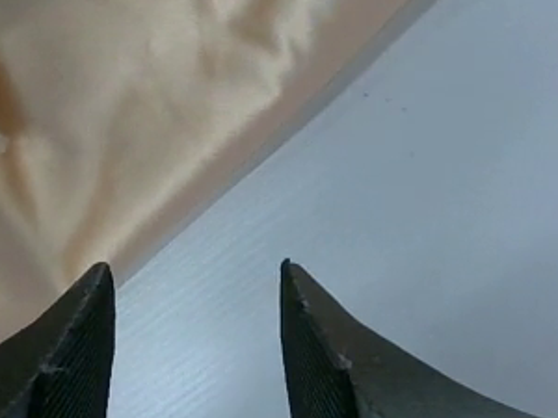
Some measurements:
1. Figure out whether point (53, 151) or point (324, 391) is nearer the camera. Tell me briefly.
Point (324, 391) is closest.
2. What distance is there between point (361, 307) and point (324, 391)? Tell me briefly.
Roughly 6.4 in in a straight line.
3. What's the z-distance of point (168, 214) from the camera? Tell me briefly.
Depth: 10.3 in.
